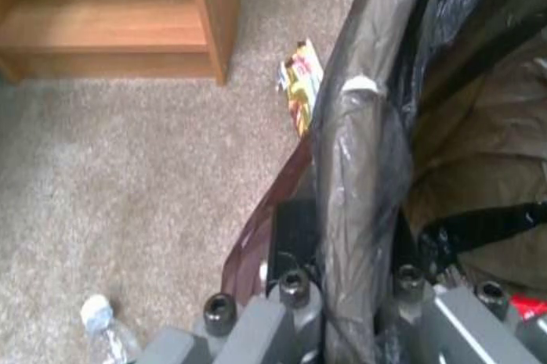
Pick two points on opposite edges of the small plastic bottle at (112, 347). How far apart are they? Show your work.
Real size ≈ 6.6 cm
Opposite edges: (89, 351), (137, 344)
Apparent size = √((137 - 89)² + (351 - 344)²) = 49 px
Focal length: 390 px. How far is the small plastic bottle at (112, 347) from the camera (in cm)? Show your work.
Distance = focal length · real size / apparent size = 390 · 6.6 / 49 = 52.5 cm
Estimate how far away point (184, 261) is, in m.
0.55
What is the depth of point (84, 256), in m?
0.56
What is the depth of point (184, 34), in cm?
63.0
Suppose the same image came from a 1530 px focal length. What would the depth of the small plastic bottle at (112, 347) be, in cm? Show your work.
Distance = focal length · real size / apparent size = 1530 · 6.6 / 49 = 206.1 cm
